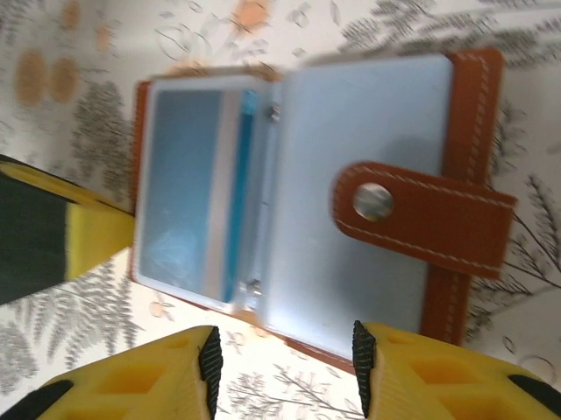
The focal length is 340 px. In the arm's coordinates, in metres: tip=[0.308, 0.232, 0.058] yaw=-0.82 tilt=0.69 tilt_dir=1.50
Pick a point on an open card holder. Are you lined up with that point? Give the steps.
Open card holder: pixel (316, 192)
Going straight down, the gripper lands at: (328, 314)
Gap right in the picture ~ -0.002 m
Gap up in the picture ~ 0.043 m
Picture right, in the arm's axes = (cos(yaw), sin(yaw)) = (cos(-0.82), sin(-0.82)) = (0.682, -0.731)
Picture up, in the arm's axes = (-sin(yaw), cos(yaw)) = (0.731, 0.682)
Move = gap right * picture right + gap up * picture up = -0.002 * (0.682, -0.731) + 0.043 * (0.731, 0.682) = (0.030, 0.031) m
New position = tip + move = (0.308, 0.232) + (0.030, 0.031) = (0.338, 0.263) m
Length of the move = sqrt(0.030**2 + 0.031**2) = 0.043 m
Lined up (within 0.02 m)? 0.043 >= 0.02, so no
